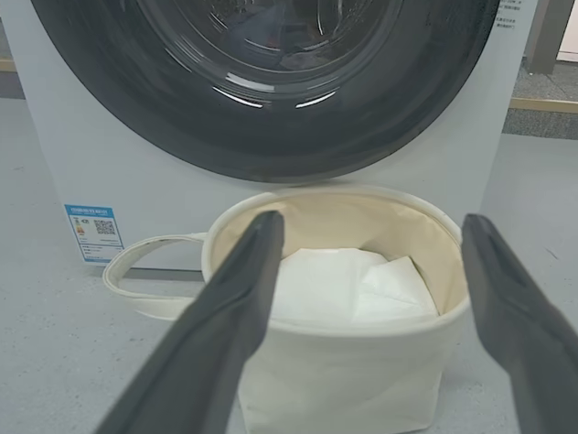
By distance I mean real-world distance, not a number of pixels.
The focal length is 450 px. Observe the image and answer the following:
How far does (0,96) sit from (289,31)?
1.27m

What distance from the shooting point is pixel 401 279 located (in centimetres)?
62.5

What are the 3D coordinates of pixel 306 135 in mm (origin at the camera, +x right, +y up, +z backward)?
(22, 101, -560)

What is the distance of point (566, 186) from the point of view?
0.99 m

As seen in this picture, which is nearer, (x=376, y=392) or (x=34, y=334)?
(x=376, y=392)

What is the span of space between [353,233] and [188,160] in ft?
0.82

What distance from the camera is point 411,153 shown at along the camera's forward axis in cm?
59.8

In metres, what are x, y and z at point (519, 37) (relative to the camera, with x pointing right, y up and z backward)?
(0.267, 0.209, -0.473)

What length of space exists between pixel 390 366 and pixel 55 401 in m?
0.46

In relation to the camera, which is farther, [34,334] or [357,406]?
[34,334]

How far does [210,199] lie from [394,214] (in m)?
0.27

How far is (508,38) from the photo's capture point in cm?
47.6

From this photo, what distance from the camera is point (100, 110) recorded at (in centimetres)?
62.2

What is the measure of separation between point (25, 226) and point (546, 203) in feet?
3.54

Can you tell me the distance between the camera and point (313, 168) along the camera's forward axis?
0.58 m

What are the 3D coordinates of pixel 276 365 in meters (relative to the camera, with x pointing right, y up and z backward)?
(-0.010, -0.149, -0.480)

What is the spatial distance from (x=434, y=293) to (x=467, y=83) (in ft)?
0.91

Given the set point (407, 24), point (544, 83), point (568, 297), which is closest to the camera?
point (407, 24)

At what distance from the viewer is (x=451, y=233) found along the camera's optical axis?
0.55 metres

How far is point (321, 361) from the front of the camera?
1.491 feet

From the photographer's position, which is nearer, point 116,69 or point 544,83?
point 116,69

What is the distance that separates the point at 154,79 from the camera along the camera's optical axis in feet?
1.81

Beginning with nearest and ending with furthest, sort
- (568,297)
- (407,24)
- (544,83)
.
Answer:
1. (407,24)
2. (568,297)
3. (544,83)
